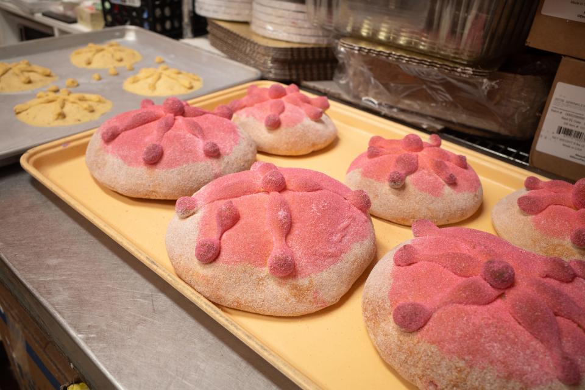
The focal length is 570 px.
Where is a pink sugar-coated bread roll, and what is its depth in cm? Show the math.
Location: (272, 241)
Edges: (166, 242), (375, 237)
Size in the image = sqrt((375 - 166)^2 + (242 - 237)^2) = 209 px
Actual size: about 16.4 cm
Distance from the camera = focal length * actual size / size in the image = 570 * 16.4 / 209 = 44.7 cm
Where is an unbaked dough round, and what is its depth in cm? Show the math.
Location: (61, 108)
Edges: (14, 113), (111, 104)
Size in the image = sqrt((111 - 14)^2 + (113 - 104)^2) = 97 px
Actual size: about 11.2 cm
Distance from the camera = focal length * actual size / size in the image = 570 * 11.2 / 97 = 65.8 cm
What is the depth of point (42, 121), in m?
0.630
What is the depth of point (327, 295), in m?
0.437
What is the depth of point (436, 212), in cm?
52.0
